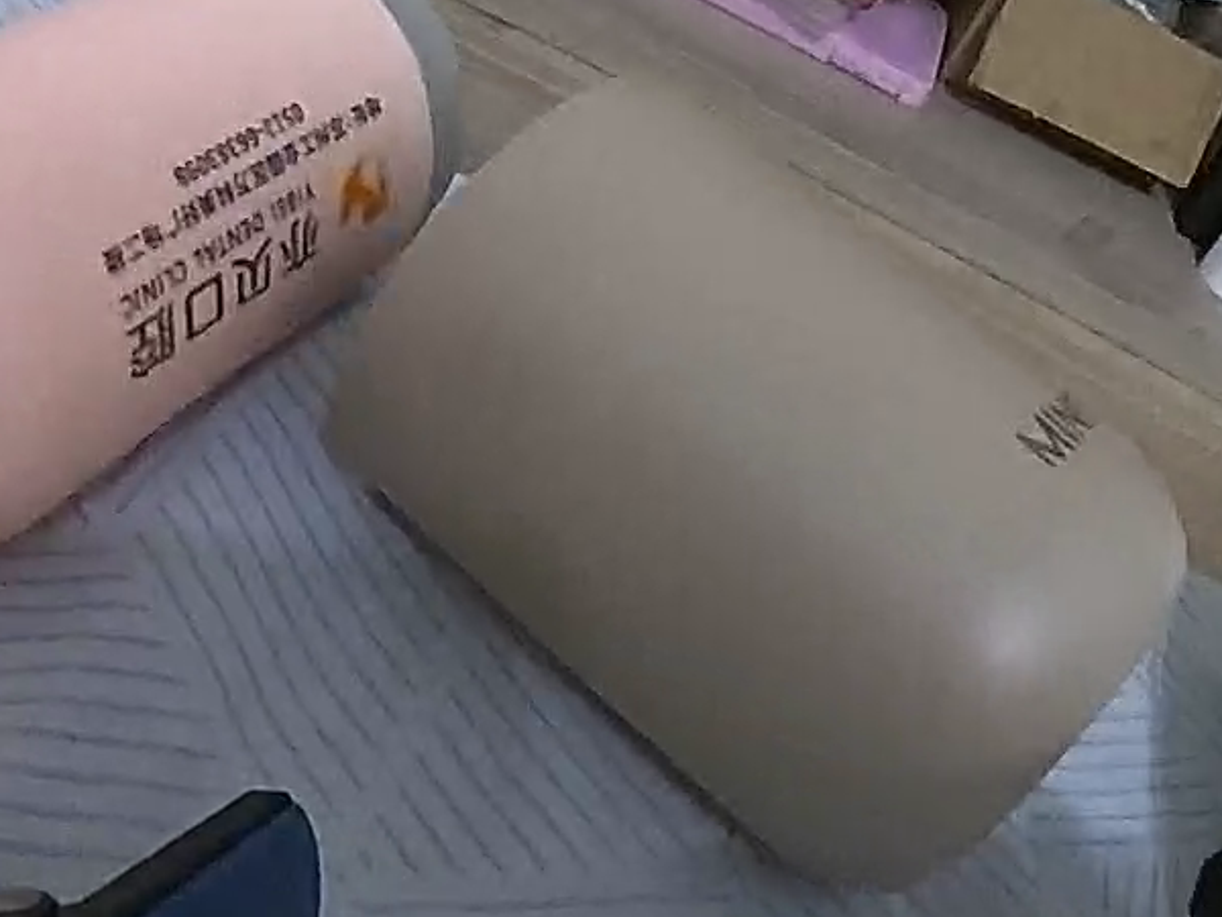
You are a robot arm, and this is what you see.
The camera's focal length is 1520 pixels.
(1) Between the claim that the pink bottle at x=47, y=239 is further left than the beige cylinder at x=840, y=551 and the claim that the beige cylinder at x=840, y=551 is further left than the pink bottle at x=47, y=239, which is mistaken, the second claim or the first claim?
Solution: the second claim
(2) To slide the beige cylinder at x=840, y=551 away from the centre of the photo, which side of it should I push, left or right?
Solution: left
